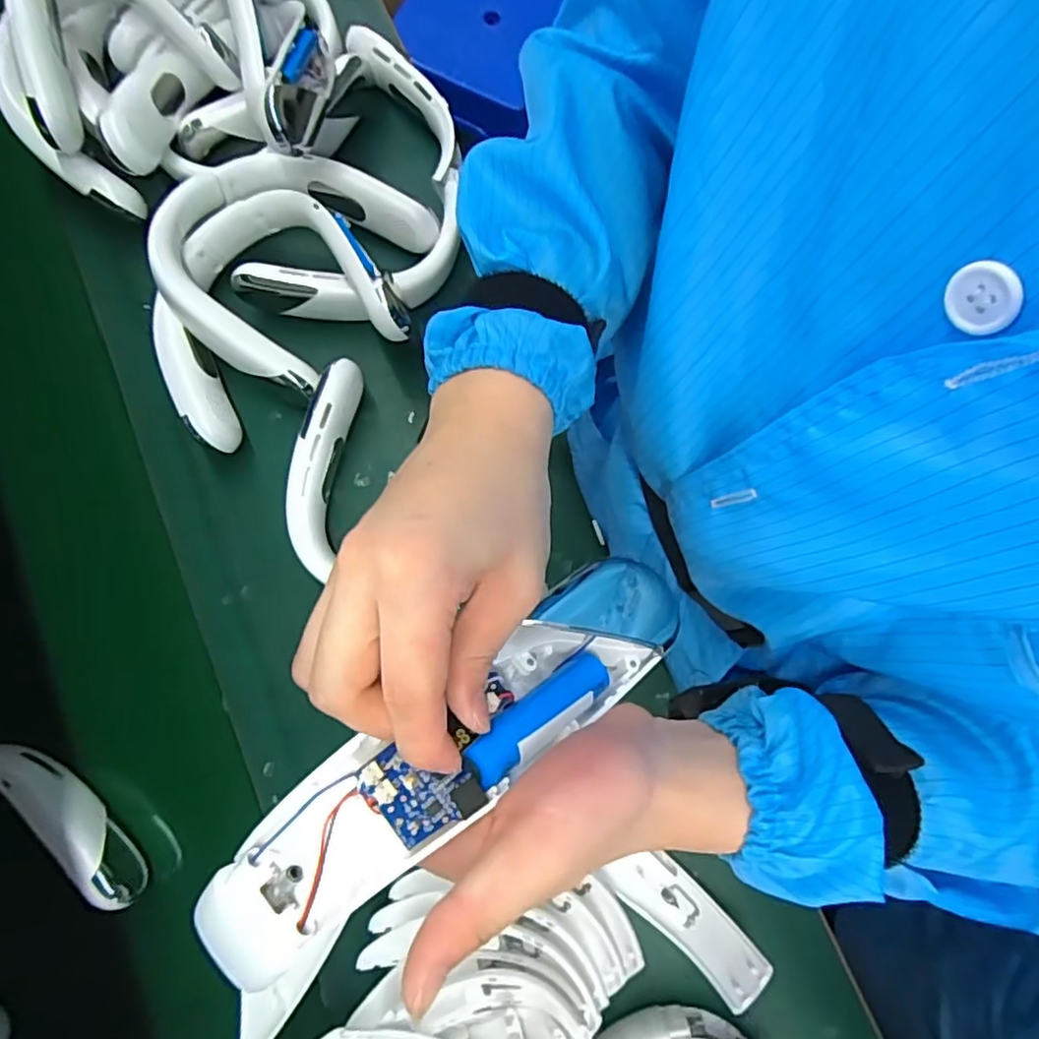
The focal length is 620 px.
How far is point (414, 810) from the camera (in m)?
0.221
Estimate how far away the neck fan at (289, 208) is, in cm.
55.5
